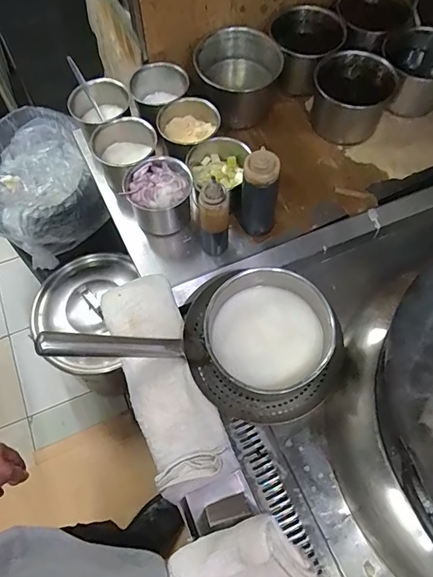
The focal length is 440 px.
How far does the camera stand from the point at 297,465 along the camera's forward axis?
653 millimetres

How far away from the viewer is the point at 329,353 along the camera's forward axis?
0.57m

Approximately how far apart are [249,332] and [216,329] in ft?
0.15

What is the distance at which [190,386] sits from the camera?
2.070ft

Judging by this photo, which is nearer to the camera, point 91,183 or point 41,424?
point 91,183

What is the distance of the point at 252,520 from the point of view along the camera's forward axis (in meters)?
0.48

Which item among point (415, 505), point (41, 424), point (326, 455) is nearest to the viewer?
point (415, 505)

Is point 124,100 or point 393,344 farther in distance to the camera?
point 124,100

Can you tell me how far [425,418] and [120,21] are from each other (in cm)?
92.4

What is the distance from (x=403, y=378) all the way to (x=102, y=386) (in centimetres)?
108.2

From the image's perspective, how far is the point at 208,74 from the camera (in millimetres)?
914

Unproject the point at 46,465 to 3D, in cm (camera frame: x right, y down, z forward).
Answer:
(-50.1, 52.3, 129.8)

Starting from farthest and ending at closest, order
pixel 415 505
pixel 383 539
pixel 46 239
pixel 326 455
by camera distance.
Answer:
1. pixel 46 239
2. pixel 326 455
3. pixel 383 539
4. pixel 415 505

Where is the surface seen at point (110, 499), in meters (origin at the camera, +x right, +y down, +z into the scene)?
(-0.304, 0.606, 1.266)

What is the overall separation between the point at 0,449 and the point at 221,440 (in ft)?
1.01

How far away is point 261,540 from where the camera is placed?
45.3cm

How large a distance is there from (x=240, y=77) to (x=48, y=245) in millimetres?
627

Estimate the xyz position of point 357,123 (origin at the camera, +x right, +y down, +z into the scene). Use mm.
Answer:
(270, -316, 845)

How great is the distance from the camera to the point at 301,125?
0.92 metres

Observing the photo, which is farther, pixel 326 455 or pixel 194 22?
pixel 194 22

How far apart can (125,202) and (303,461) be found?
1.833 ft

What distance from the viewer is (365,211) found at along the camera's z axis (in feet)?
2.61

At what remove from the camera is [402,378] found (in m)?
0.52
